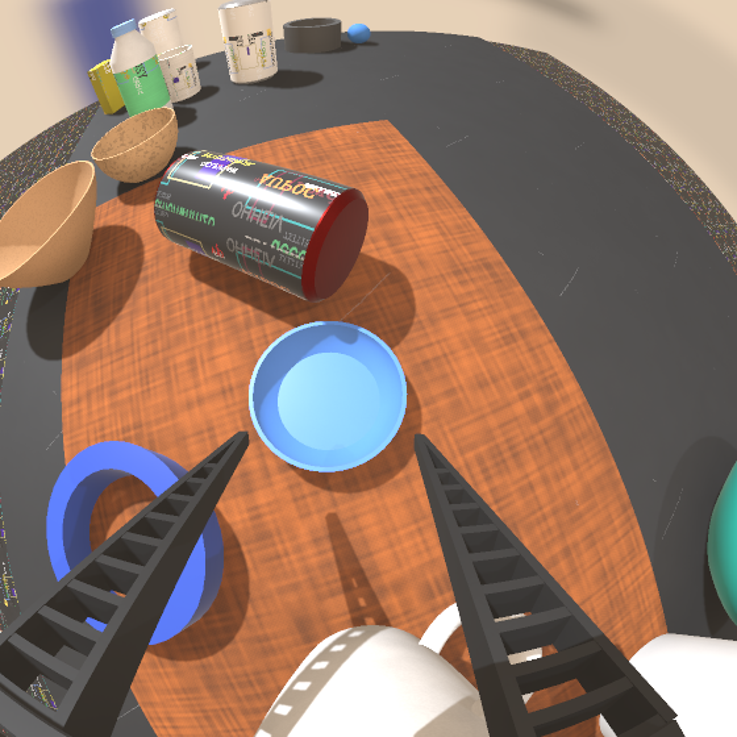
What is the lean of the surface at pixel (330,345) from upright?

47°

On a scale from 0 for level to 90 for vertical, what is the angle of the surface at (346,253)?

90°

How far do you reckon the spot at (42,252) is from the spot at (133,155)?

12cm

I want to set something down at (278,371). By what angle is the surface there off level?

44°

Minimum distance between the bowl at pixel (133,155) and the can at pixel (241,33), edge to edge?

15cm

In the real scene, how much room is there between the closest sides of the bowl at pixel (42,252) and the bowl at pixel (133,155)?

2cm

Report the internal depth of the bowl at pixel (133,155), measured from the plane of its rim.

4cm

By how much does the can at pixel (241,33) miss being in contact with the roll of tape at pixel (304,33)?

9cm

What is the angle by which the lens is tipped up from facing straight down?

23°

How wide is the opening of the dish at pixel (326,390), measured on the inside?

7cm

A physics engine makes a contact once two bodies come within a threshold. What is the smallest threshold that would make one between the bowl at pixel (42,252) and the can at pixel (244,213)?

6cm

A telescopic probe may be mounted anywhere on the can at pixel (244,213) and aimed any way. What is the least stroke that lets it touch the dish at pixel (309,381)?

1cm

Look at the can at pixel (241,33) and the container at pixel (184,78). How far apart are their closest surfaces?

4cm

